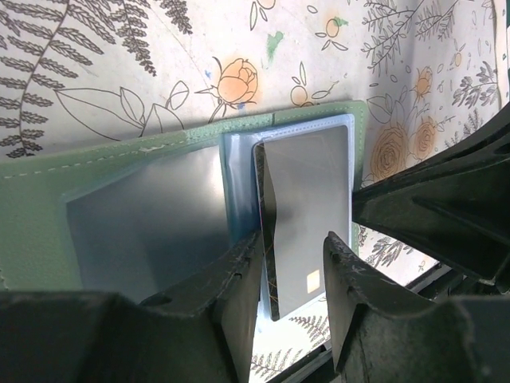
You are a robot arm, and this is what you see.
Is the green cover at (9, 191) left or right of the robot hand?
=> Left
